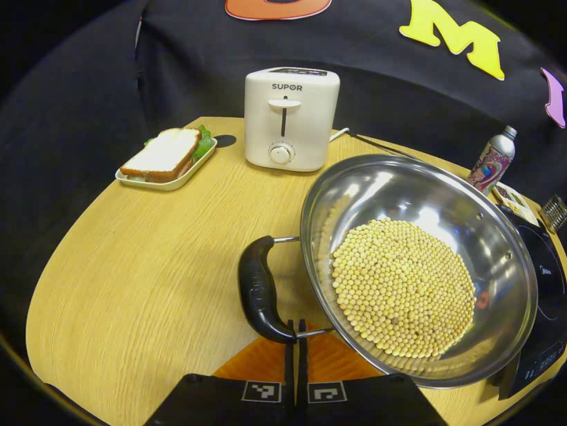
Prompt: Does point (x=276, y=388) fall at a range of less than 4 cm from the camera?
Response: No.

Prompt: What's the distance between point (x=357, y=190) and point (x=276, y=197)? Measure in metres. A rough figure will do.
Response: 0.10 m.

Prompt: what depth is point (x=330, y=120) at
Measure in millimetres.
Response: 256 mm.

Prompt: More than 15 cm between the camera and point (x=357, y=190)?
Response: Yes.

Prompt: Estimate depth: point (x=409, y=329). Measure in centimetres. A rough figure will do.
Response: 15 cm.

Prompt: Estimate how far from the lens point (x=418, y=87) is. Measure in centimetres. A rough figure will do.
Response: 41 cm.

